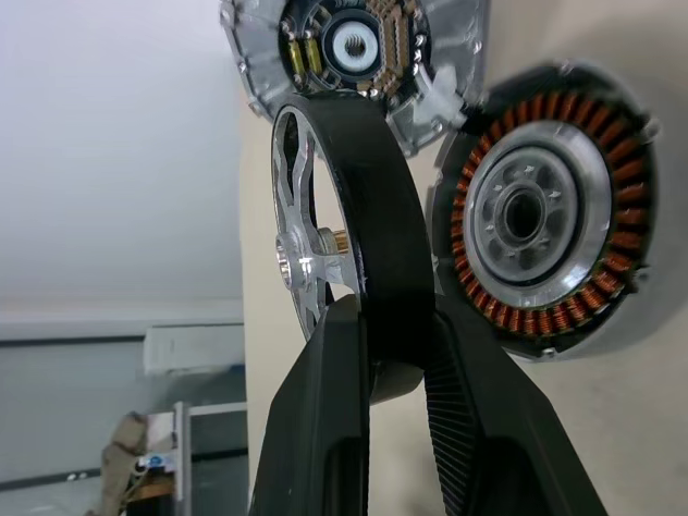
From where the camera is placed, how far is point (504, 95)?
14.7cm

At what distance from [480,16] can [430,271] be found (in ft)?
0.319

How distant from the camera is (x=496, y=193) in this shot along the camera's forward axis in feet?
0.497

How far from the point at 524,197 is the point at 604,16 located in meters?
0.064

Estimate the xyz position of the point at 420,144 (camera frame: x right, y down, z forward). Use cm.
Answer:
(3.1, -4.5, 17.3)

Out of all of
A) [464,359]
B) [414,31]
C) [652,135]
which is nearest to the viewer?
[464,359]

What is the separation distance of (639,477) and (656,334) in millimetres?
43

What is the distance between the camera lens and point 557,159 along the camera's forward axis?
128mm

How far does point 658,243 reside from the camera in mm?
105

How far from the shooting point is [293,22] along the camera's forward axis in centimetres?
14.9

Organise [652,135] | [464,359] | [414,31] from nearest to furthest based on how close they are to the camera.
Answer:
1. [464,359]
2. [652,135]
3. [414,31]

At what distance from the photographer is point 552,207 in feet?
0.426

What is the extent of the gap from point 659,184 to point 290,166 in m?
0.108

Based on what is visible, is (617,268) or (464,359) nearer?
(464,359)

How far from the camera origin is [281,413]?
2.60 inches

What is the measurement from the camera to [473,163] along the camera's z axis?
166mm

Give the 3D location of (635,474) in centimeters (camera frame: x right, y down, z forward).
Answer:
(8.6, 6.4, 12.7)

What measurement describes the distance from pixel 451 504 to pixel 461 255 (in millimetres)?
110

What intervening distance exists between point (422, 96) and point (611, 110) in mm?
64

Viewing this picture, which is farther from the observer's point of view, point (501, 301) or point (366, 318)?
point (501, 301)

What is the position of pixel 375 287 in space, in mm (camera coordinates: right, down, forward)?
(6, 5, 79)

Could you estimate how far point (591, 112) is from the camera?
0.120 m

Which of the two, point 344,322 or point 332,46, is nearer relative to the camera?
point 344,322
